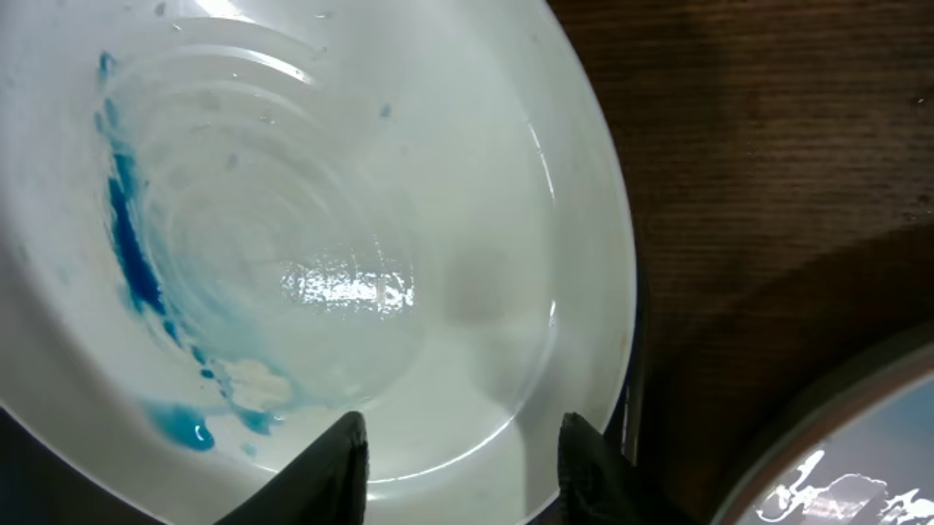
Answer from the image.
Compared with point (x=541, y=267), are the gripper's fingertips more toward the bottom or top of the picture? bottom
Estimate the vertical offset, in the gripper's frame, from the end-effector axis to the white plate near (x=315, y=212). 3.1 cm up
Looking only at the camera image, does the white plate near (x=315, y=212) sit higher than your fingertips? yes
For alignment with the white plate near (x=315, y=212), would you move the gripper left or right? left
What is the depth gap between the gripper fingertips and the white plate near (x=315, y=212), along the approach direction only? about 4.6 cm
